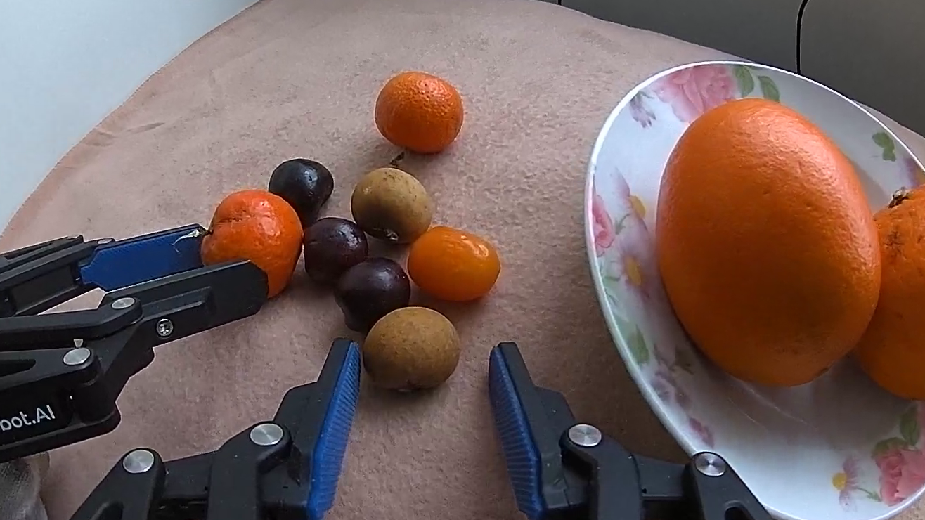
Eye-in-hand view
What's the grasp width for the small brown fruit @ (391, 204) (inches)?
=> It's about 1.2in across.
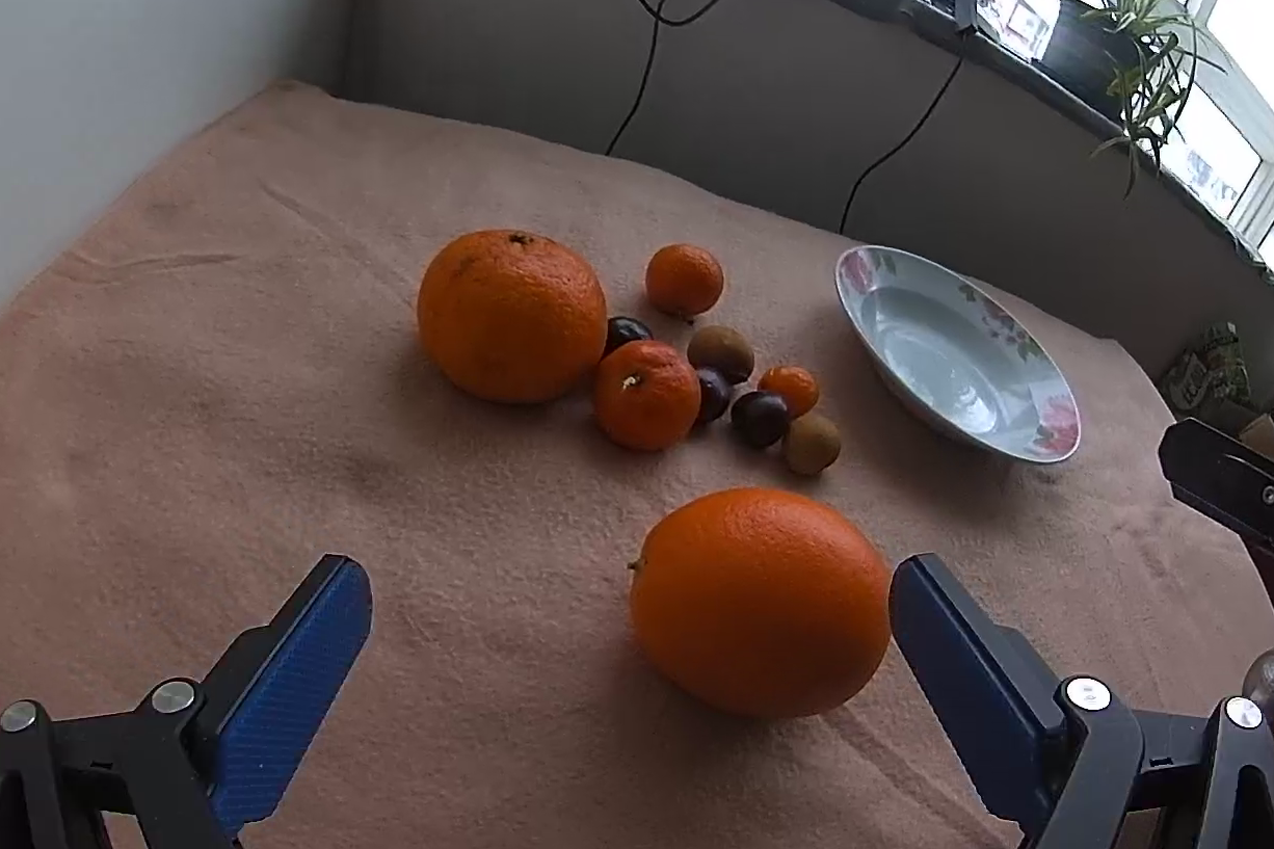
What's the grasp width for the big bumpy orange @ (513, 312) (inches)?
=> It's about 2.7in across.
